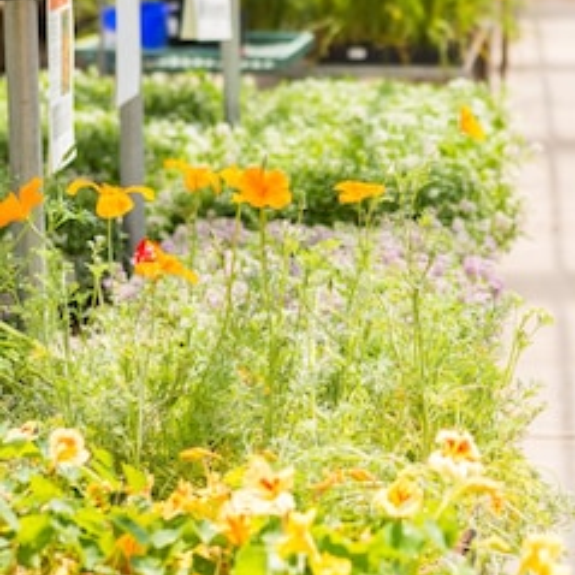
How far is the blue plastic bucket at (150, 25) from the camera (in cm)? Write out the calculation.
Edge pixels: (99, 25), (171, 25)
True span ≈ 20.8 cm
Span in pixels = 171 - 99 = 72 px
Focal length ≈ 2070 px
Distance from the camera = focal length * true span / span in pixels = 2070 * 20.8 / 72 = 598.0 cm
